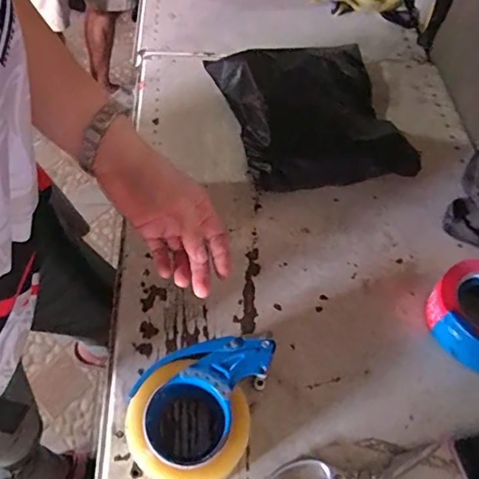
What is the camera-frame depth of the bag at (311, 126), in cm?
72.3
